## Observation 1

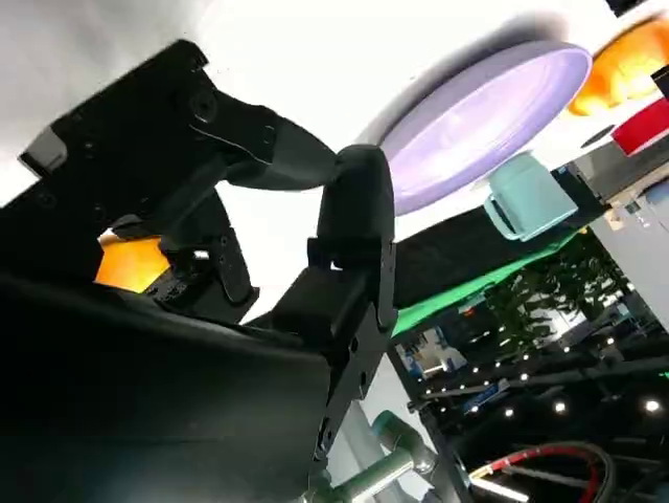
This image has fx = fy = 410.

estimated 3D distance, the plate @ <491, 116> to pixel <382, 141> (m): 0.115
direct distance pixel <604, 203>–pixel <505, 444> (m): 4.469
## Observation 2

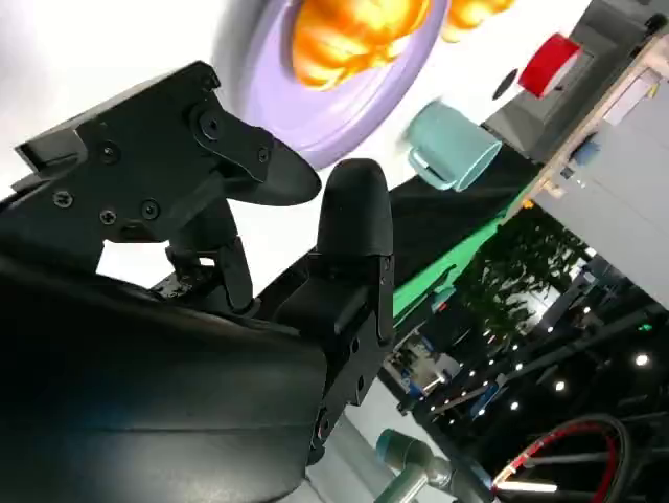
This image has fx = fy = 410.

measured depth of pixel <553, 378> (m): 4.490
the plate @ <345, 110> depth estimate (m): 0.356
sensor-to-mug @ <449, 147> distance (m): 0.477
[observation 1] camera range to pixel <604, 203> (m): 1.081
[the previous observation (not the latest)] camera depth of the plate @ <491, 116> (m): 0.337
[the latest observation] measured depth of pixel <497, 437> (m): 4.746
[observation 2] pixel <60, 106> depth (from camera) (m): 0.187
